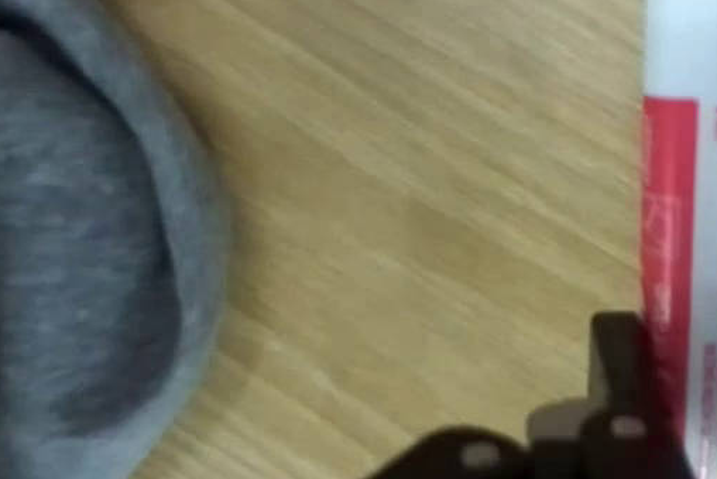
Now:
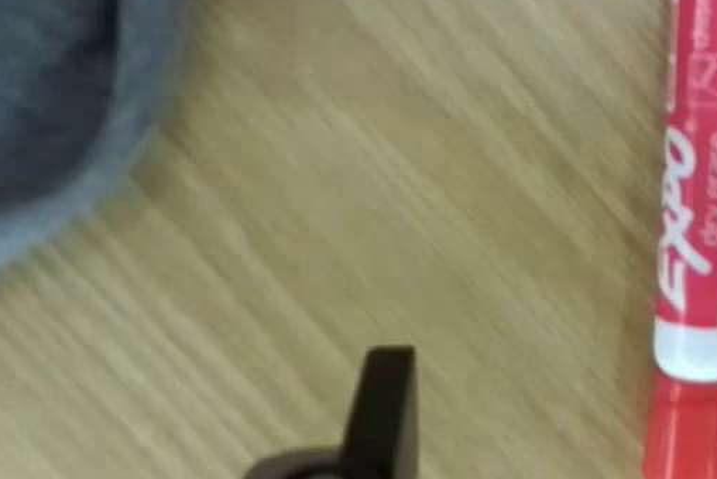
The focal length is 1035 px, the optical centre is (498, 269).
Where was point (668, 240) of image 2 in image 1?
hidden
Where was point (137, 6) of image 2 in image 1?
[177, 228]
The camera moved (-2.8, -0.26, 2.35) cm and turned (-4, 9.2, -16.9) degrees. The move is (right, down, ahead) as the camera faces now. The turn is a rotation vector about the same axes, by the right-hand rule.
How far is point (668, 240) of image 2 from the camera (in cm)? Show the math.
In image 1: hidden, so can't triangulate
Estimated depth ≈ 18.9 cm
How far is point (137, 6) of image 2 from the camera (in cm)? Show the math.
In image 1: (177, 228)
Lens distortion: small
Without the rotation = (177, 228) rotated by (4, -9.2, 16.9) degrees = (22, 27)
Parallax in x = 22 - 137 = -115 px
Pixels from centre = 22 - 498 = -476 px
Depth = (focal length × move right - pixels from centre × move ahead) / parallax = (1035 × (-2.8) - (-476) × 2.35) / (-115) = (-2898 - (-1118.6)) / (-115) = -1779.4 / (-115) = 15.5 cm
